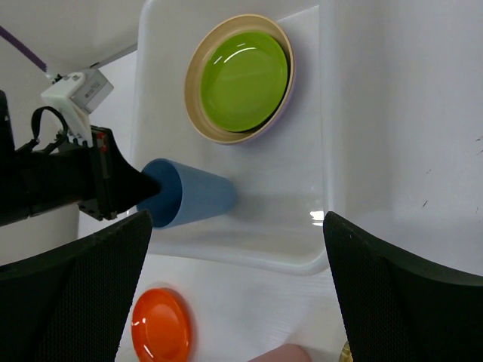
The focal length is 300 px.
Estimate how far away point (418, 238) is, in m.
0.33
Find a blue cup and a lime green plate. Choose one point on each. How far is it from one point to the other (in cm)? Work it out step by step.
Blue cup: pixel (193, 195), depth ~ 36.6 cm
Lime green plate: pixel (245, 73), depth ~ 44.9 cm
Gap in the image plane ~ 19.2 cm
Depth gap = 44.9 - 36.6 = 8.3 cm
Straight-line distance = sqrt(gap in the image plane**2 + depth gap**2) = sqrt(19.2**2 + 8.3**2) = 20.9 cm
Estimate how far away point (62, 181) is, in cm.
28.2
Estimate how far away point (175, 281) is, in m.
0.53
